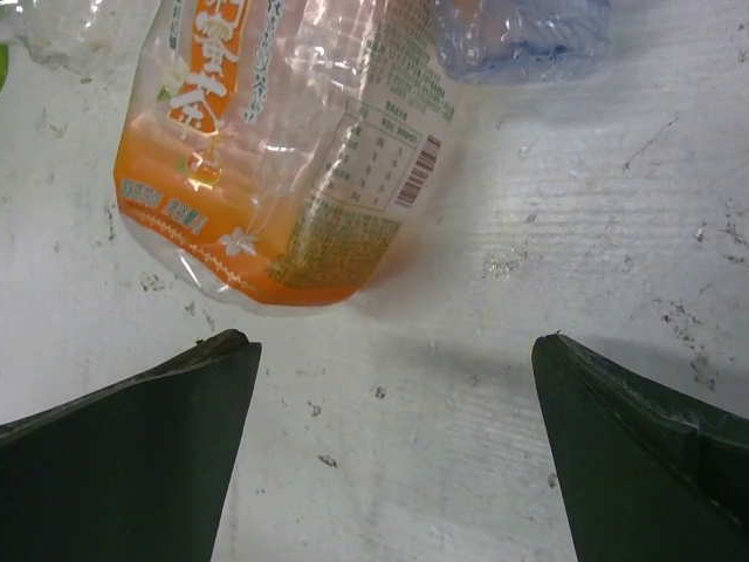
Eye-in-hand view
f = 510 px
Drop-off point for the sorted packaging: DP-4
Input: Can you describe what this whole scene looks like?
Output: A shiny plastic package with orange and clear areas, printed text and a barcode lies on a scuffed, whitish surface. Bits of clear and bluish plastic show along the top edge. Two dark gripper fingers reach in from the lower left and lower right.
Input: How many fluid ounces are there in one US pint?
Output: There are 16 US fluid ounces in one US pint.
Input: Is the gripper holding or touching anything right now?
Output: No, the gripper's fingers are open with nothing between them.
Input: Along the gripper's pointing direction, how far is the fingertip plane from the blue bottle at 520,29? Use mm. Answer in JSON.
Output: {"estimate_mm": 62}
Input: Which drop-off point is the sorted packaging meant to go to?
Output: DP-4
